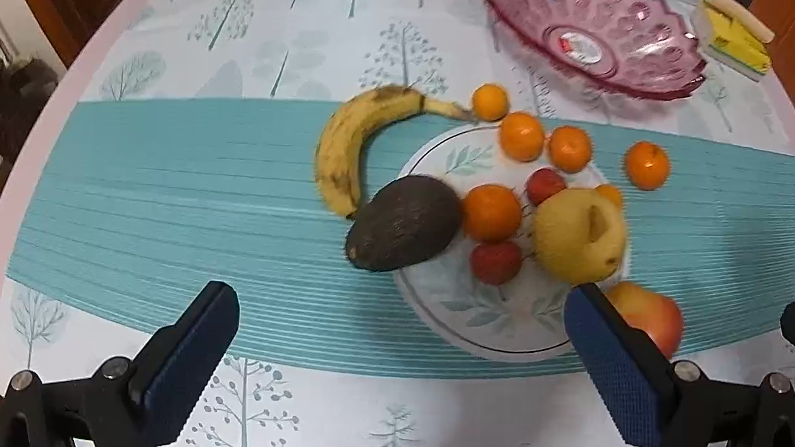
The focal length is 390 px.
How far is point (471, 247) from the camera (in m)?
0.282
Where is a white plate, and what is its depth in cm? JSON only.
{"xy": [513, 322], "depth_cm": 25.3}
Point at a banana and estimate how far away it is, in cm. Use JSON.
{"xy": [369, 110], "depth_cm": 31.1}
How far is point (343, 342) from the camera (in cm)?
24.4
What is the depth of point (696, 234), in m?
0.286
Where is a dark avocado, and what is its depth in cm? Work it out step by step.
Position in the image: (411, 222)
Edge pixels: (360, 268), (448, 186)
Apparent size = sqrt((448 - 360)^2 + (268 - 186)^2) = 120 px
Physical size ≈ 7.9 cm
Distance from the camera = focal length * physical size / apparent size = 390 * 7.9 / 120 = 25.7 cm
